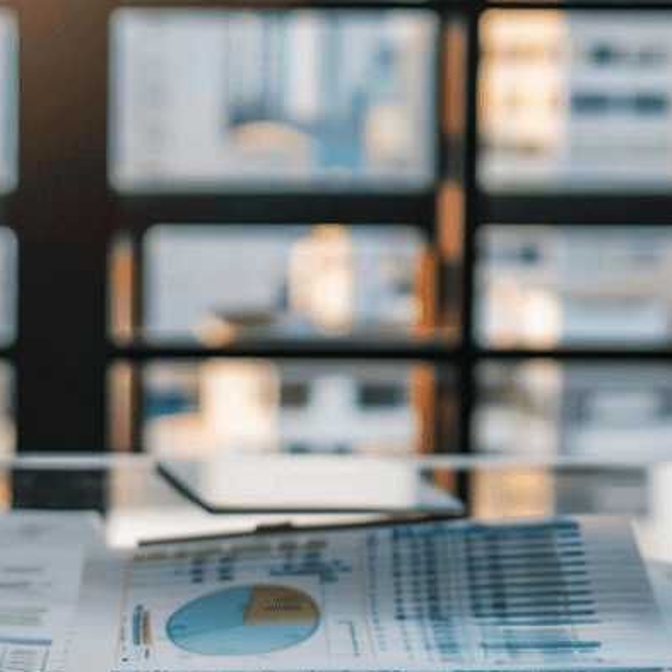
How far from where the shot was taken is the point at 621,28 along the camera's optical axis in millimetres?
2086

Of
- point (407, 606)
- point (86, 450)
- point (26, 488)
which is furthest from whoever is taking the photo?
point (86, 450)

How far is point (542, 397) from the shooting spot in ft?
7.17

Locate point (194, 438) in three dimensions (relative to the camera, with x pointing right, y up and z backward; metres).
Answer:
(-0.20, -0.15, -2.21)

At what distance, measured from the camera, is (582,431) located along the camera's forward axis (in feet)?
7.61

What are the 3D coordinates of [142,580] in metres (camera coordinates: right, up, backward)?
(-0.10, -0.12, -0.75)

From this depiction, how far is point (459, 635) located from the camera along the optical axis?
682mm

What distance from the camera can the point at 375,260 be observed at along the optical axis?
218cm

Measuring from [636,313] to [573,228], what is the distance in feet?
0.50

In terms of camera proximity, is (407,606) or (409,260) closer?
(407,606)

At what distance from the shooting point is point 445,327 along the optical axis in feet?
6.66

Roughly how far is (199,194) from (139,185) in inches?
3.7

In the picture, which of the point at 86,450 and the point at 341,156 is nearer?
the point at 86,450

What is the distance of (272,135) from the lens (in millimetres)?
2312

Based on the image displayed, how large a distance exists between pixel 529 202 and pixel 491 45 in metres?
0.23

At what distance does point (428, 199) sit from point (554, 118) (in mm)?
441

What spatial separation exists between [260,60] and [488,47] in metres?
0.41

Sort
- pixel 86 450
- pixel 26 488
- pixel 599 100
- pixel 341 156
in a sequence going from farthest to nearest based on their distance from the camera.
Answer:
pixel 599 100 > pixel 341 156 > pixel 86 450 > pixel 26 488

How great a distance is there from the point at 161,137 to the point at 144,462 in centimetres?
108

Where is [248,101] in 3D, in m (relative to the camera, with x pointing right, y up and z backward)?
(-0.13, 0.34, -2.30)

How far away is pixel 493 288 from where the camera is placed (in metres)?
2.05

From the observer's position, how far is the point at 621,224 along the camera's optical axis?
88.2 inches
